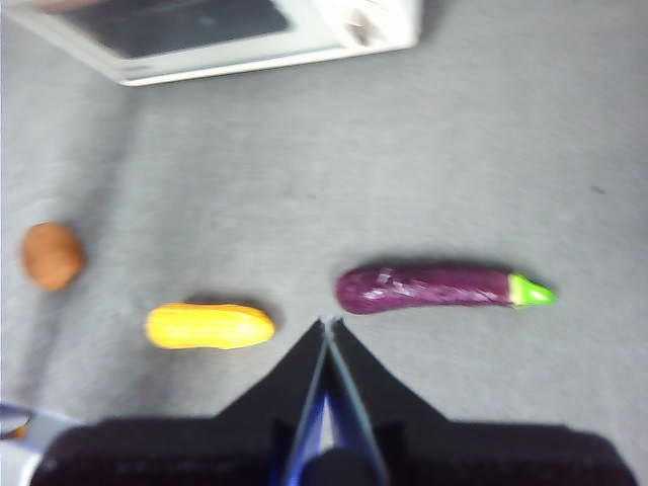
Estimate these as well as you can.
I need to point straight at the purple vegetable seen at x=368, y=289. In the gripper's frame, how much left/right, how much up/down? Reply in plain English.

Shift 3.0cm right and 9.9cm down.

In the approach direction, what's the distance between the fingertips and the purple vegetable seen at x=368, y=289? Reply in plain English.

Approximately 22.0cm.

